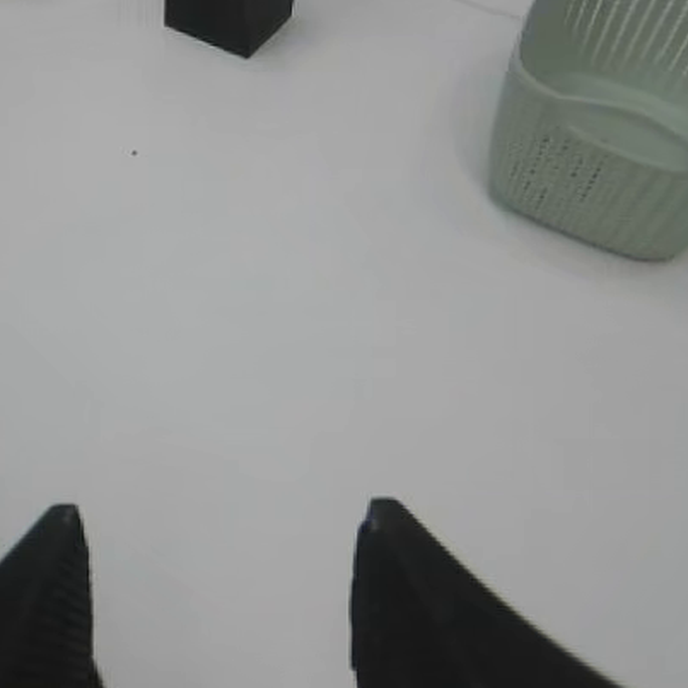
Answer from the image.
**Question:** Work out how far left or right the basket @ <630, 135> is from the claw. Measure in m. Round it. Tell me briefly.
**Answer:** Around 0.22 m to the right.

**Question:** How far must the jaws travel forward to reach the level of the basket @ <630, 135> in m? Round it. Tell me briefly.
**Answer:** Something like 0.35 m.

